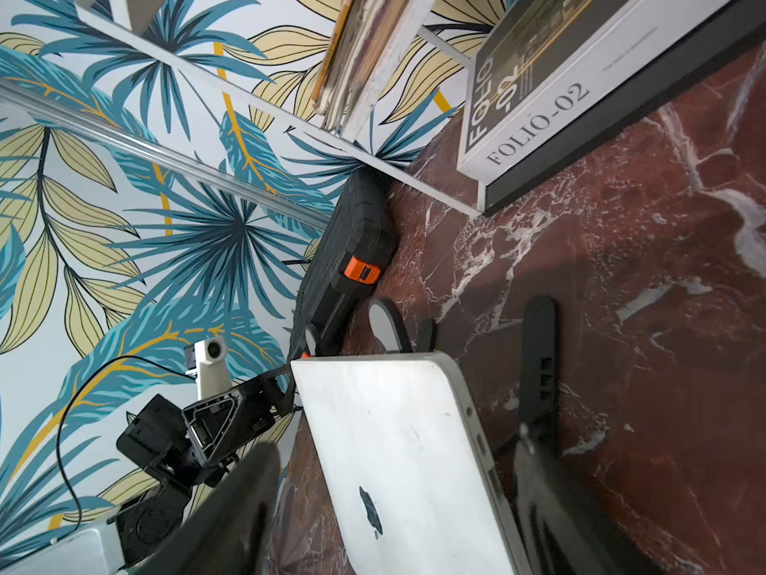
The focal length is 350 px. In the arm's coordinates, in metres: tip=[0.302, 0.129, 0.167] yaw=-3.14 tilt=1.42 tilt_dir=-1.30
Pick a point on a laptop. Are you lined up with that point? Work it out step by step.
Laptop: at (421, 507)
Going straight down, the gripper lands at: (714, 532)
Error right in the picture ≈ -0.085 m
Error up in the picture ≈ 0.013 m
Picture right, in the arm's axes = (cos(yaw), sin(yaw)) = (cos(-3.14), sin(-3.14)) = (-1.000, -0.002)
Picture up, in the arm's axes = (-sin(yaw), cos(yaw)) = (0.002, -1.000)
Move = error right × picture right + error up × picture up = -0.085 × (-1.000, -0.002) + 0.013 × (0.002, -1.000) = (0.085, -0.013) m
Goal = tip + move = (0.302, 0.129) + (0.085, -0.013) = (0.387, 0.116) m
Distance to move = √(0.085² + (-0.013)²) = 0.086 m
Lined up (within 0.02 m)? 0.086 ≥ 0.02, so no
